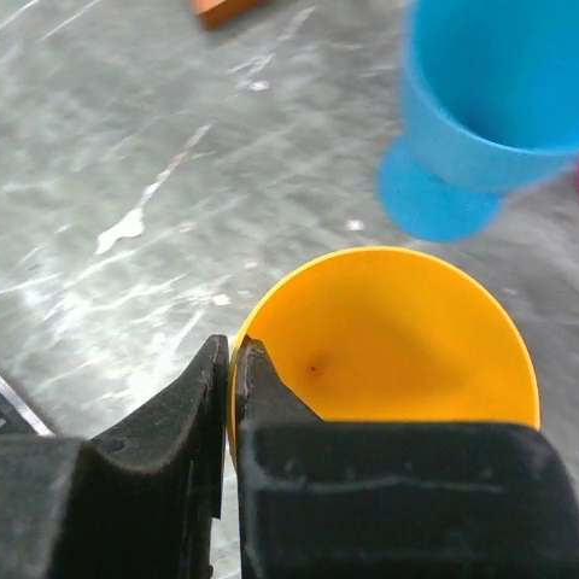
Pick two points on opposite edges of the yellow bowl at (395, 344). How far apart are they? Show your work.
True size ≈ 7.3 cm
Edge pixels: (240, 329), (521, 339)
Size in the image = √((521 − 240)² + (339 − 329)²) = 281 px
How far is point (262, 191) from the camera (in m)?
0.332
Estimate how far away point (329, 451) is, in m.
0.033
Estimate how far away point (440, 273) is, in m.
0.139
